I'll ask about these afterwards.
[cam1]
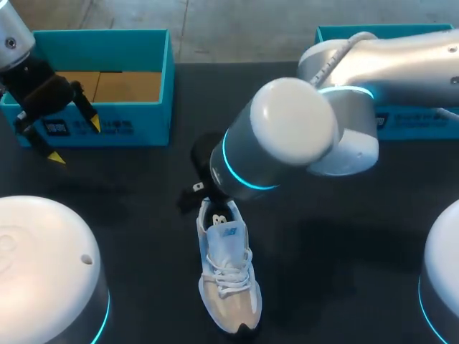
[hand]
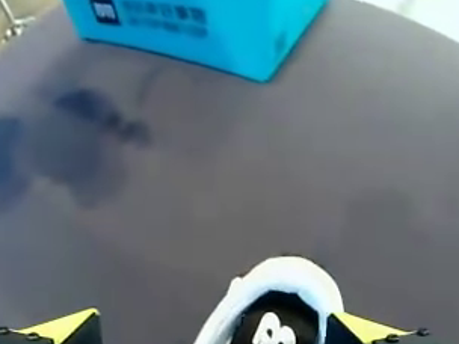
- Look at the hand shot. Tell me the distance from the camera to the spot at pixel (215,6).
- 32.5 centimeters
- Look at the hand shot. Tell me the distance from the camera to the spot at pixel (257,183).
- 31.6 centimeters
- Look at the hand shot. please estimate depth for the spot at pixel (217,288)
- 26.2 centimeters
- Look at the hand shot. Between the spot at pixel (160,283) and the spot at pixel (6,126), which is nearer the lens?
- the spot at pixel (160,283)
